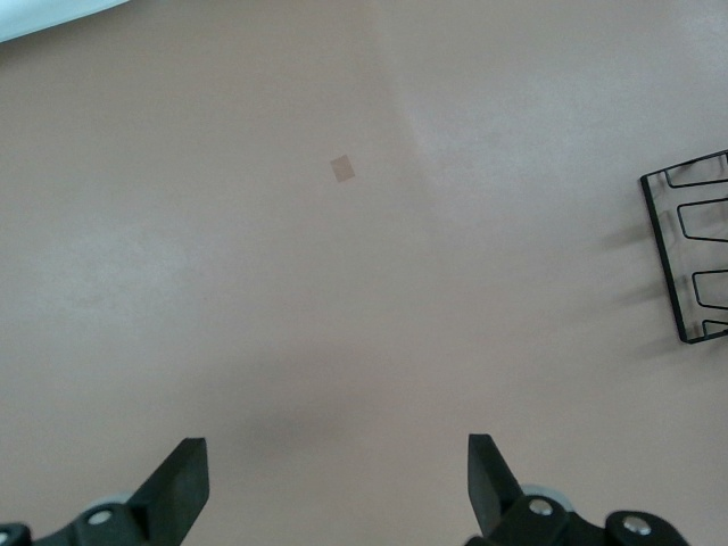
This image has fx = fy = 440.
The camera is separated from pixel <670, 375> by 572mm.
The 3D distance between pixel <0, 224> and pixel <279, 341> comes to 410mm.
In this image, the depth of pixel <279, 341> is roughly 589mm.
In camera coordinates, pixel <26, 250> has a depth of 592mm.
The z-distance from the camera to pixel <681, 300> is 564mm.
The estimated depth of pixel <585, 282> from the camera is 568mm.
